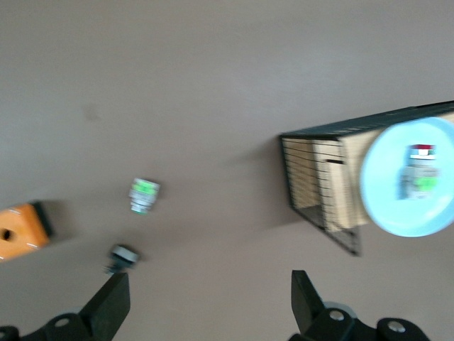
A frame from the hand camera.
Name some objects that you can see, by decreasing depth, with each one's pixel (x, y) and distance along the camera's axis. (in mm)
1. small black object: [123, 256], 531 mm
2. small robot toy: [143, 193], 518 mm
3. orange box: [25, 229], 466 mm
4. light blue plate: [384, 162], 417 mm
5. small robot toy: [420, 177], 397 mm

